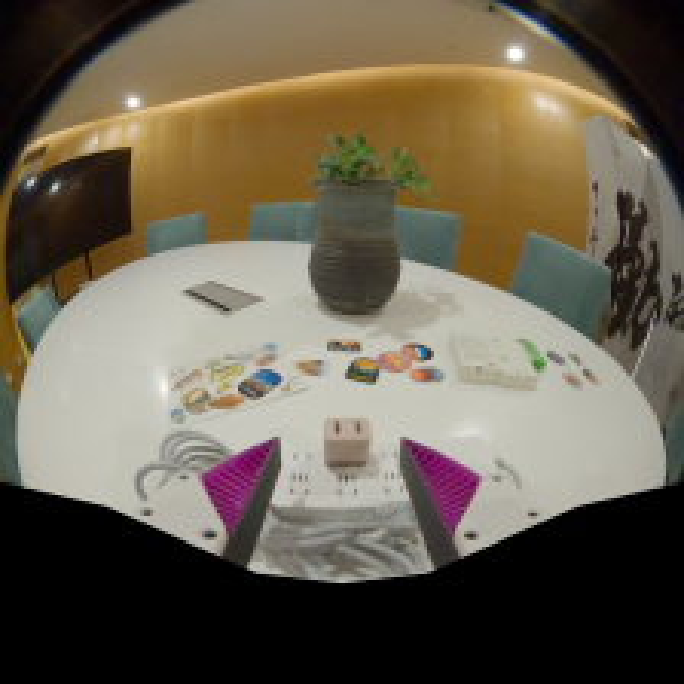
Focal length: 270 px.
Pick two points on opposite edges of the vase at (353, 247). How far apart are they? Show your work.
Real span ≈ 16.6 cm
Endpoints: (312, 247), (395, 247)
Apparent span = 395 − 312 = 83 px
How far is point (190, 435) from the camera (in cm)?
22.7
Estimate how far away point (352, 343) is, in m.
0.48
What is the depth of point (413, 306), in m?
0.63
